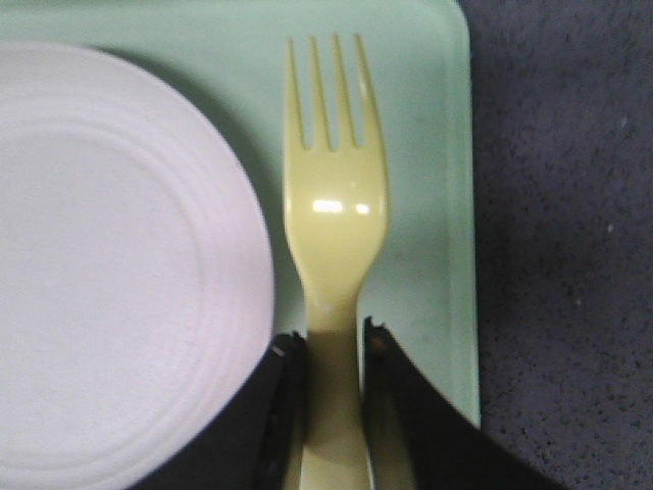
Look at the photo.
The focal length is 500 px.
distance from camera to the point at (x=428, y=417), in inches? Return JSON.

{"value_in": 3.1}

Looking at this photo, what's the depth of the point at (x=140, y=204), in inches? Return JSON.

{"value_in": 9.3}

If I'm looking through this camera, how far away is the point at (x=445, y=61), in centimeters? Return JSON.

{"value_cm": 23.2}

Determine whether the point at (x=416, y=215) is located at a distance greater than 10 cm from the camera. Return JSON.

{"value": true}

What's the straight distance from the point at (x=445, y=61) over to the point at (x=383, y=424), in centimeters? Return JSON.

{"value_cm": 18.8}

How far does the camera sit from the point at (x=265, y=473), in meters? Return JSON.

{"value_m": 0.065}

